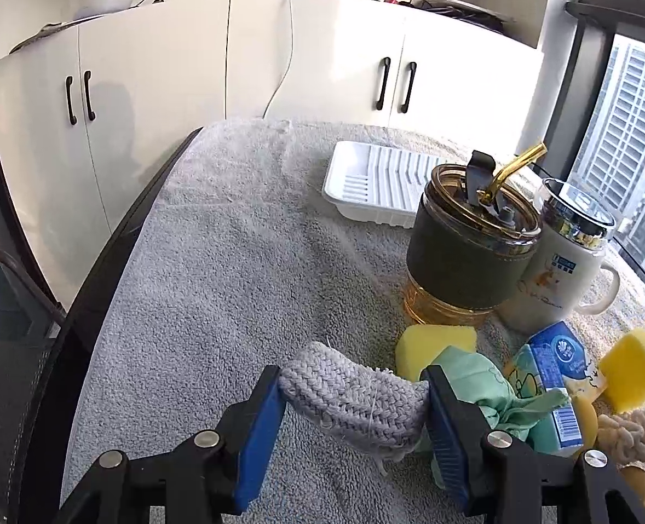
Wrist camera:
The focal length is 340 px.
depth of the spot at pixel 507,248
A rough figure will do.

Estimated at 18 centimeters.

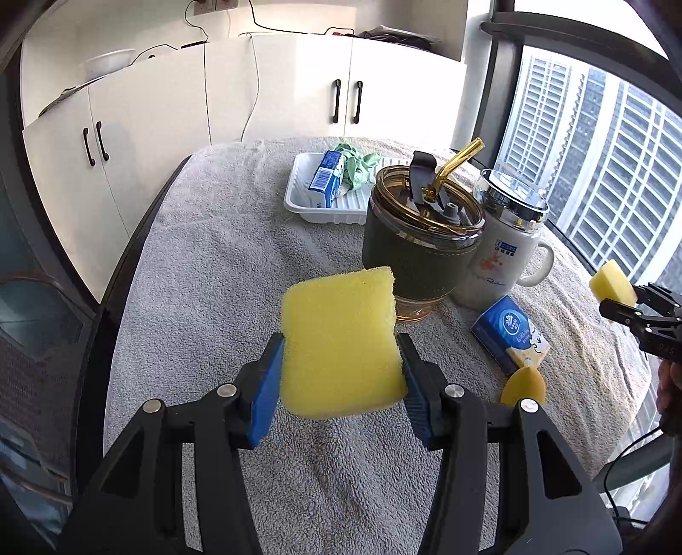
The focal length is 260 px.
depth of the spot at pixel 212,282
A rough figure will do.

Estimated at 24 centimeters.

